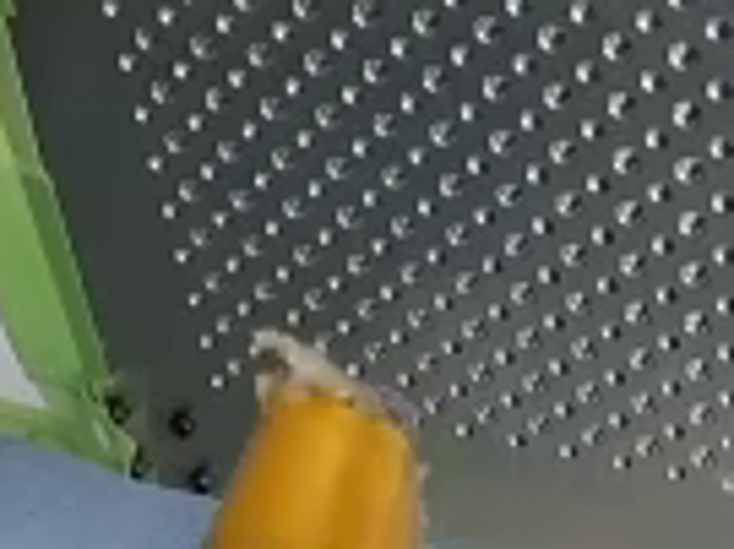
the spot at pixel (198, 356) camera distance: 63.4 centimeters
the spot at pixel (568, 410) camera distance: 56.5 centimeters
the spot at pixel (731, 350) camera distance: 51.4 centimeters
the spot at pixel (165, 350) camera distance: 64.1 centimeters
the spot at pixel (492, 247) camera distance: 53.3 centimeters
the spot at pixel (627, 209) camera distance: 49.6 centimeters
